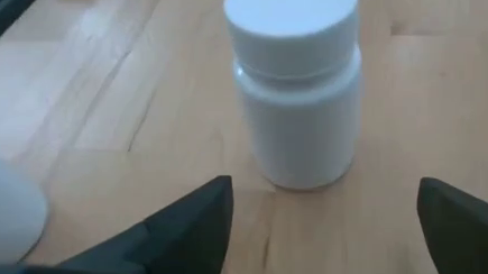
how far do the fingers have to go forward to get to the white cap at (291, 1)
0.6 cm.

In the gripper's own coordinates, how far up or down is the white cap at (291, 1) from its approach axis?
5.5 cm up.

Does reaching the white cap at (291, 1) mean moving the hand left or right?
Left.

